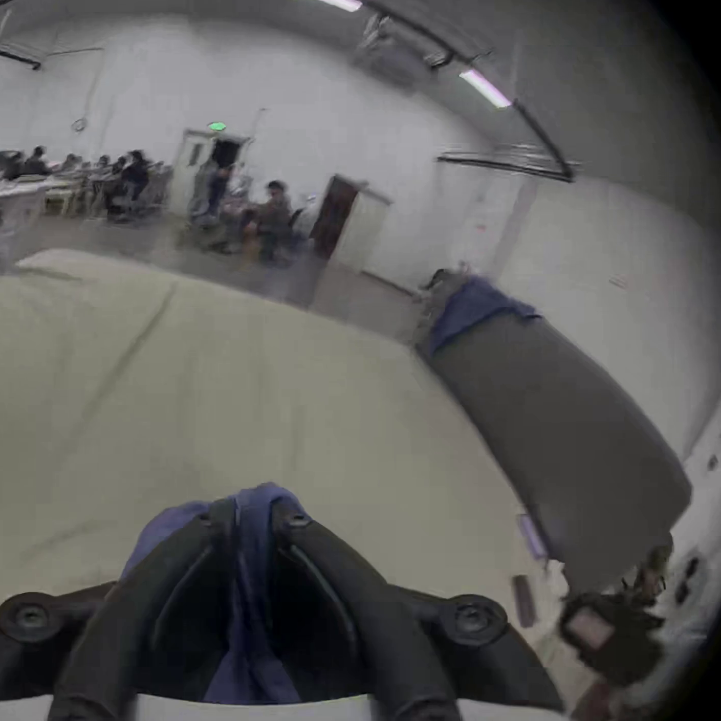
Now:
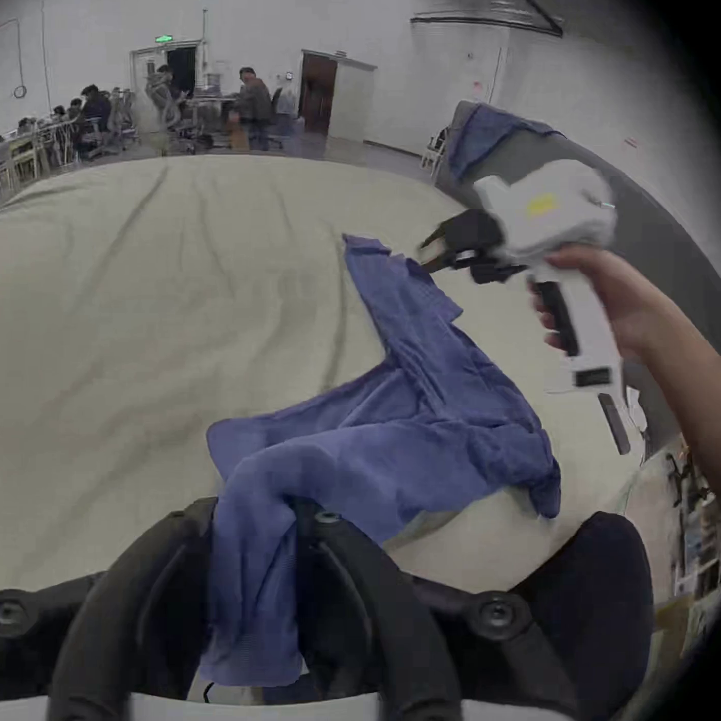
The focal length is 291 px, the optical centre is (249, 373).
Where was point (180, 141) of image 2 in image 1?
[198, 234]
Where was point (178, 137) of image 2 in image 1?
[198, 229]
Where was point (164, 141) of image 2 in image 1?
[183, 229]
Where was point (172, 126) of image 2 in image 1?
[196, 216]
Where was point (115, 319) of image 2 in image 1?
[88, 483]
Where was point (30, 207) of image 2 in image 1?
[38, 285]
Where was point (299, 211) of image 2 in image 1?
[272, 390]
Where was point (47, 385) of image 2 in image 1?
[24, 526]
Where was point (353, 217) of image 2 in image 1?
[320, 402]
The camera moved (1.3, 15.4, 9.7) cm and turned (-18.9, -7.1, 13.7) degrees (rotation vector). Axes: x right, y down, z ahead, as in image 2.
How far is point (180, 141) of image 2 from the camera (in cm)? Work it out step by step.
Match in image 1: (198, 234)
Lens distortion: too large to triangulate
Estimated depth ≈ 307.8 cm
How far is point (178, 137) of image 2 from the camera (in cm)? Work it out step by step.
Match in image 1: (198, 229)
Lens distortion: too large to triangulate
Estimated depth ≈ 302.4 cm
